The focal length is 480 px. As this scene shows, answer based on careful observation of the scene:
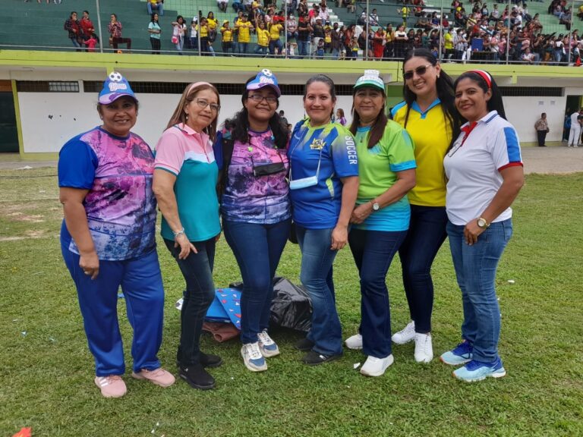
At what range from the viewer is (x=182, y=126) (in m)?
2.85

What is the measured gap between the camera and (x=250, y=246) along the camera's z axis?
3.09 m

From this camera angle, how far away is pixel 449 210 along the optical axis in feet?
9.88

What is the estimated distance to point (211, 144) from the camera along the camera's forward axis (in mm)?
3039

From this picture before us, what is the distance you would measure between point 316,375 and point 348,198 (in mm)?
1179

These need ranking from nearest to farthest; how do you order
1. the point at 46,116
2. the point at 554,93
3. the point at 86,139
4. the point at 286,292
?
the point at 86,139 < the point at 286,292 < the point at 46,116 < the point at 554,93

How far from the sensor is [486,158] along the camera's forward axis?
2799mm

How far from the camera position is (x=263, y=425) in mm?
2639

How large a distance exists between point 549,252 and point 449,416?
4057 mm

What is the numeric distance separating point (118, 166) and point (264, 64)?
55.3 ft

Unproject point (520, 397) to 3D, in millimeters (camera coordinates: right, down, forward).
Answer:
(1362, 1064, 2879)

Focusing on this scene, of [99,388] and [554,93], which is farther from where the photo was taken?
[554,93]

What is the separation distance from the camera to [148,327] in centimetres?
298

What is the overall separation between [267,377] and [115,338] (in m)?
0.99

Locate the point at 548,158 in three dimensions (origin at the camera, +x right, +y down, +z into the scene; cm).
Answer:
(903, -210, 1702)

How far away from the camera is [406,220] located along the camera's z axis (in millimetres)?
3121

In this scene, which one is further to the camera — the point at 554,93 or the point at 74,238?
the point at 554,93

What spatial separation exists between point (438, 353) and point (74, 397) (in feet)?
8.01

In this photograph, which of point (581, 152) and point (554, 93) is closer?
point (581, 152)

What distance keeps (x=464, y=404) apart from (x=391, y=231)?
1.10 metres

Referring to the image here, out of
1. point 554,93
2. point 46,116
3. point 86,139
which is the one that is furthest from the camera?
point 554,93

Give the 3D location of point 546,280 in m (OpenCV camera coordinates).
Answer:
(2.62, 0.63, 4.96)

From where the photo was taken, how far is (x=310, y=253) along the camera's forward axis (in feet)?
10.3
